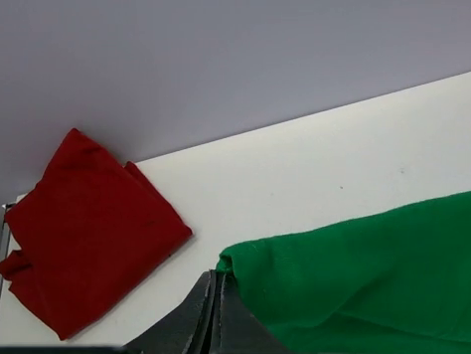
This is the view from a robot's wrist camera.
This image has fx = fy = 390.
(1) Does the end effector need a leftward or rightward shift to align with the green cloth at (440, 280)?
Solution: right
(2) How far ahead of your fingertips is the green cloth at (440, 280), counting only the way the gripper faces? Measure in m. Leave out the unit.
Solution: 0.025
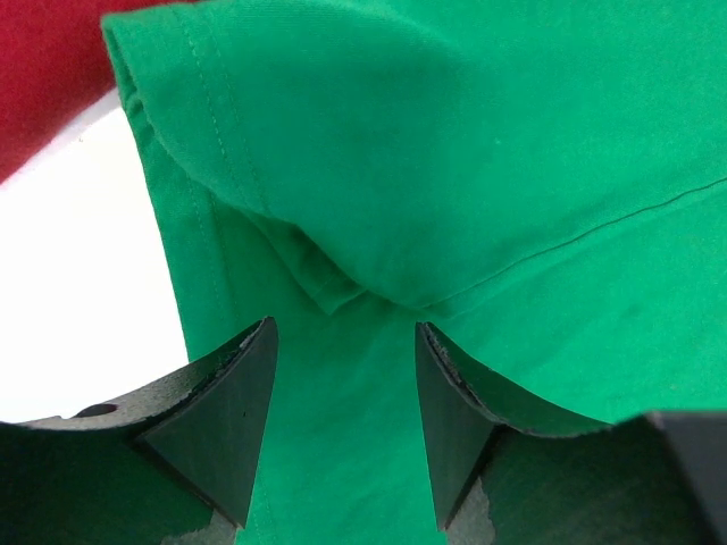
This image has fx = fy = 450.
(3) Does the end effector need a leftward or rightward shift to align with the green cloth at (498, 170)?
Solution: right
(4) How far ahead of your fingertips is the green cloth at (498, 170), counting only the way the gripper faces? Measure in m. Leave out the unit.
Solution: 0.055
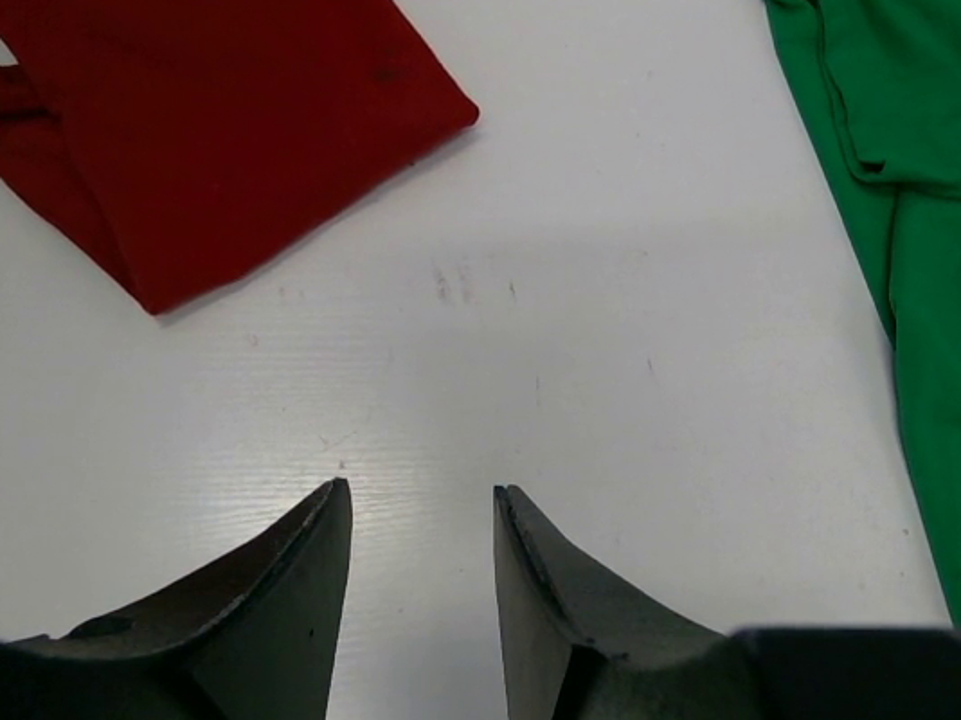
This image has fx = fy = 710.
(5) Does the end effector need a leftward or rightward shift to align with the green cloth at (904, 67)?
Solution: right
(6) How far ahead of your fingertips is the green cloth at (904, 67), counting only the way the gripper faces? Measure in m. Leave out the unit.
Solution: 0.348
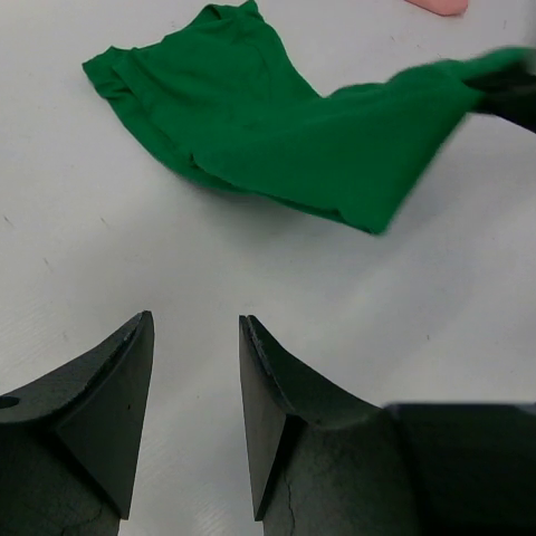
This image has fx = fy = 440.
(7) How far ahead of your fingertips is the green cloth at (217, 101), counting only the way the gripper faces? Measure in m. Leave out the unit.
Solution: 0.346
